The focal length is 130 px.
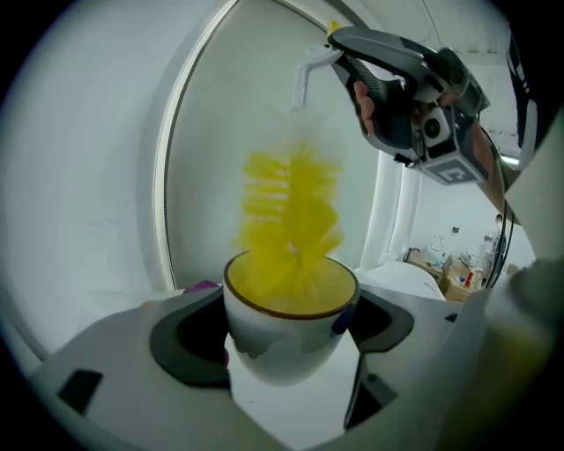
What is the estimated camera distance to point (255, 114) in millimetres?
396

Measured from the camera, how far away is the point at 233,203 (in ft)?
1.448

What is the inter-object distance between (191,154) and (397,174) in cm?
136.8

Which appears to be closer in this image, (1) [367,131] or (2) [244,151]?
(1) [367,131]

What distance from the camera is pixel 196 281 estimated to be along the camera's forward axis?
0.425m

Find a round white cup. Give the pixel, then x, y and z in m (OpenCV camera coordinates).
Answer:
[280,347], at (-0.001, 0.059, 0.050)

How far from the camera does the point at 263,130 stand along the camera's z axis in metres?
0.425

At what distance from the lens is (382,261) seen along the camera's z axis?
1.005m

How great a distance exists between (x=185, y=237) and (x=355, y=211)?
2.825 feet

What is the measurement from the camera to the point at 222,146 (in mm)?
381

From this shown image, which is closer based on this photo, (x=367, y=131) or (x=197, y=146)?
(x=367, y=131)

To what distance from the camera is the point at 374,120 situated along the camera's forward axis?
0.304 feet

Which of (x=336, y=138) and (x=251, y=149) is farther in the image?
(x=336, y=138)

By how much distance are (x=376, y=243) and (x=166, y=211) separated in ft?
4.146

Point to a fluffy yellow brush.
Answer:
[292, 221]

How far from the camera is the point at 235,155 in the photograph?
0.407 metres

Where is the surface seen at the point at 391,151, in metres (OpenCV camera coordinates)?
(0.118, -0.078, 0.111)

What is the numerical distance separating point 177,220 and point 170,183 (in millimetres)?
121

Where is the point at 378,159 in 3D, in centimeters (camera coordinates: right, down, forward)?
(68.9, -46.4, 79.3)
